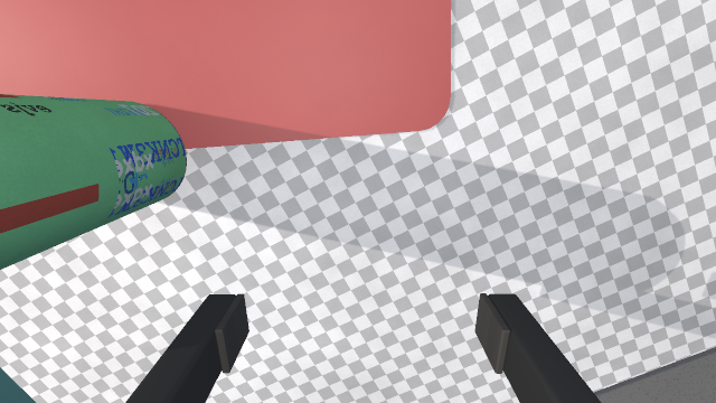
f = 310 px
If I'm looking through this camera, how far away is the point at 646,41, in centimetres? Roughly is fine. Looks like 15 centimetres.
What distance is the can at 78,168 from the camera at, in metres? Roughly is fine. 0.10 metres.
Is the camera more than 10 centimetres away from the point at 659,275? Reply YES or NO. YES
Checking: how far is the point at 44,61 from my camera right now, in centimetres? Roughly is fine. Looks like 15 centimetres.
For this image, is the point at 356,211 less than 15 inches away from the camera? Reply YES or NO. YES
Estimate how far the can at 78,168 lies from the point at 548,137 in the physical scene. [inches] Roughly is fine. Just about 8 inches.
